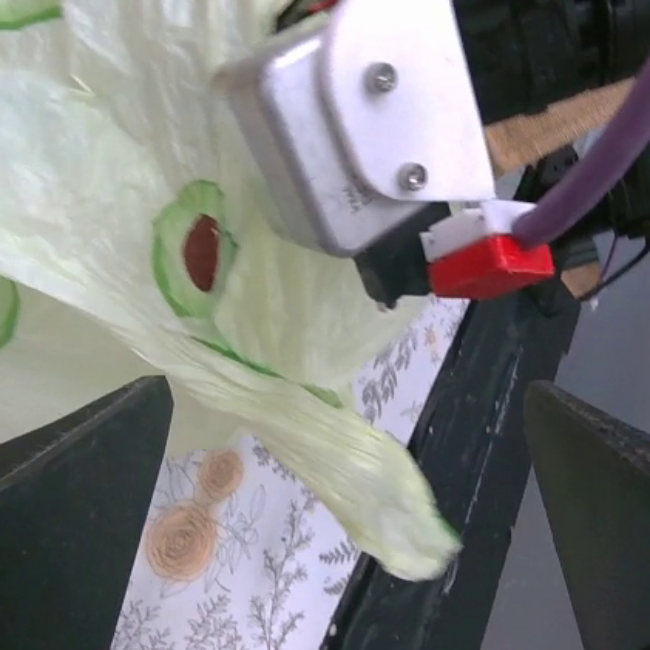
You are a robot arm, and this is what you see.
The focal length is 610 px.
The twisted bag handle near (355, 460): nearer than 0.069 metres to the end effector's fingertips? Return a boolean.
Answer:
true
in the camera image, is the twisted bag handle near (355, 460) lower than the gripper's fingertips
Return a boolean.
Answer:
true
